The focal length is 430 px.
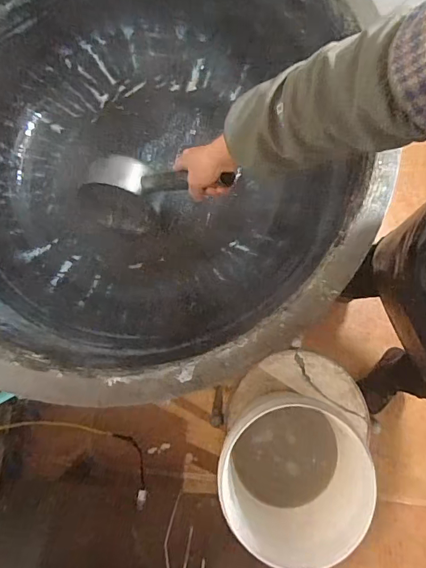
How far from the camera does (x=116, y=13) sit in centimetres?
80.1

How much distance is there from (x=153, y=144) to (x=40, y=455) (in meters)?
0.981

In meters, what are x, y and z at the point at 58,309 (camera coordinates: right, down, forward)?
(-0.272, 0.032, 0.771)

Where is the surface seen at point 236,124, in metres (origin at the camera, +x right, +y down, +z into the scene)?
(0.027, -0.191, 0.472)

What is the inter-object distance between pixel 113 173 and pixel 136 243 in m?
0.169

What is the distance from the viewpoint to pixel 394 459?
130.2 centimetres

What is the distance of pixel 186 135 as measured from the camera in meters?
0.888

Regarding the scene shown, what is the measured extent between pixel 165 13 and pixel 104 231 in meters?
0.459

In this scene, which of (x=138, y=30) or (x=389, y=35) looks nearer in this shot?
(x=389, y=35)

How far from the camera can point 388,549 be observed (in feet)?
4.328

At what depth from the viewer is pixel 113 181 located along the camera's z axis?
751mm

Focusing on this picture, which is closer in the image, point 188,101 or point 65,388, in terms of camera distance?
point 65,388

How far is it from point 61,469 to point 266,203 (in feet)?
3.287

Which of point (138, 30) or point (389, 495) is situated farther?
point (389, 495)

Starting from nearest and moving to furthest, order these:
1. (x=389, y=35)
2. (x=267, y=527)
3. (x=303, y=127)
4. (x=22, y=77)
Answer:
(x=389, y=35) < (x=303, y=127) < (x=267, y=527) < (x=22, y=77)

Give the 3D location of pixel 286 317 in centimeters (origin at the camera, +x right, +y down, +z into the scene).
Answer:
(9.3, 3.3, 54.2)

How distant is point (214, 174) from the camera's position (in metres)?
0.573

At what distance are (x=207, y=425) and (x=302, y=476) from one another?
0.542 m

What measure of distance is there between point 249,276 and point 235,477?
14.94 inches

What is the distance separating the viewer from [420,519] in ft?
4.295

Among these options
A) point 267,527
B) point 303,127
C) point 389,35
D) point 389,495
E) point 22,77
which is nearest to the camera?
point 389,35

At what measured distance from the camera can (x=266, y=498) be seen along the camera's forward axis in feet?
2.764

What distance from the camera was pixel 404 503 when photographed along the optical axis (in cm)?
130.2
